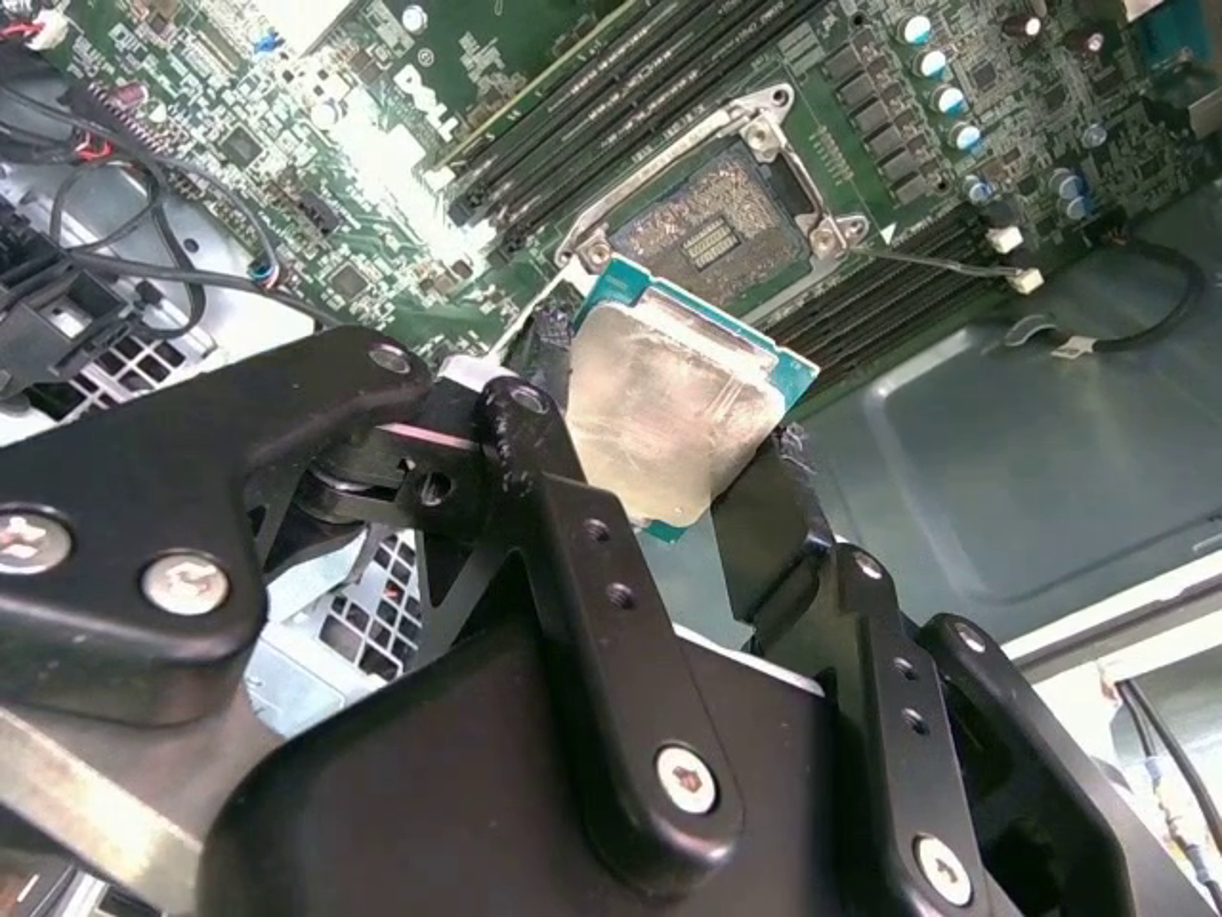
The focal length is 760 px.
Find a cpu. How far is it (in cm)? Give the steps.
Location: (678, 409)
Edges: (572, 355), (749, 457)
Apparent size = sqrt((749 - 572)^2 + (457 - 355)^2) = 204 px
Real size ≈ 4.0 cm
Distance = focal length * real size / apparent size = 760 * 4.0 / 204 = 14.9 cm
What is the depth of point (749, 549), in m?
0.140
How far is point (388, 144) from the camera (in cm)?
26.7
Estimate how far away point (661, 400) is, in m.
0.143
